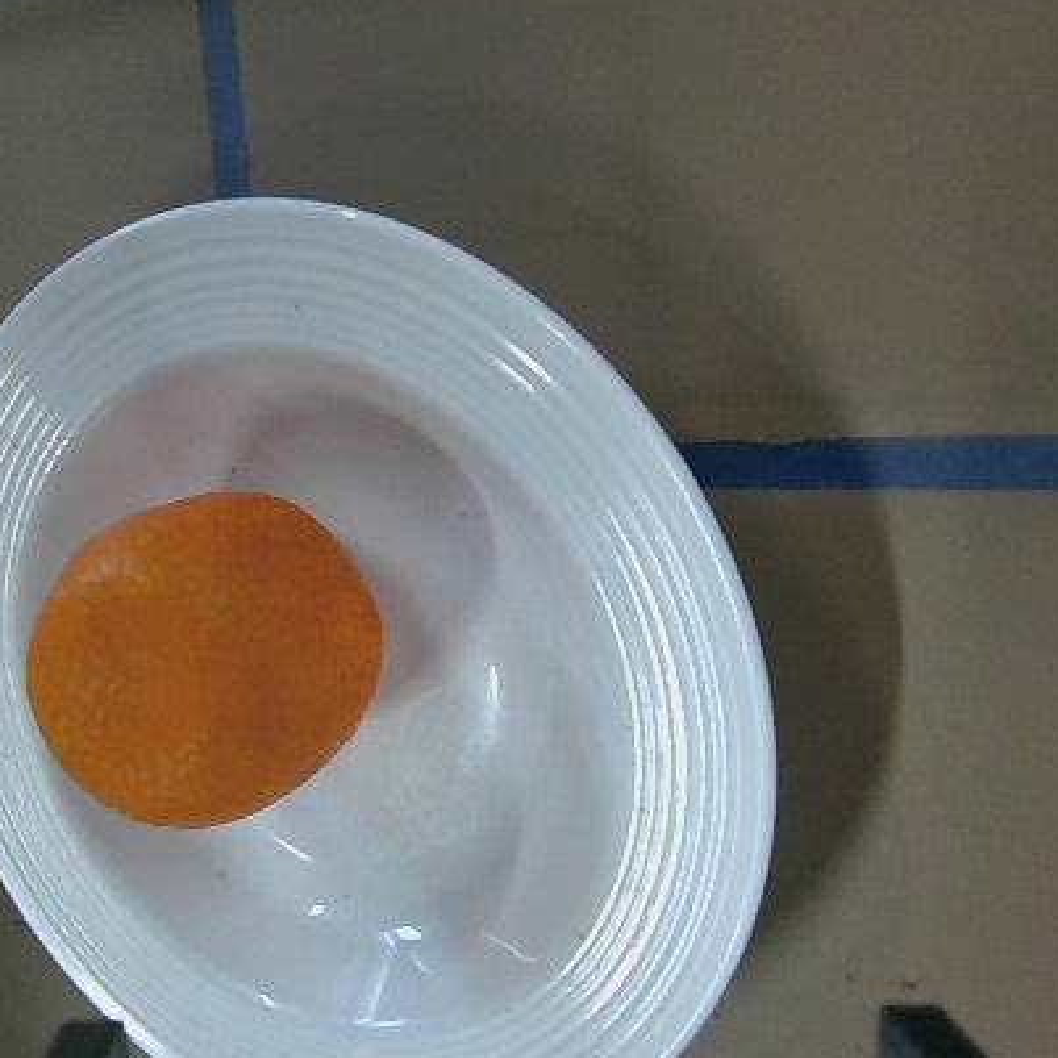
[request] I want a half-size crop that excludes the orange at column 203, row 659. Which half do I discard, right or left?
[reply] left
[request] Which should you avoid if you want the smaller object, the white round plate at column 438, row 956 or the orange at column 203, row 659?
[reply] the white round plate
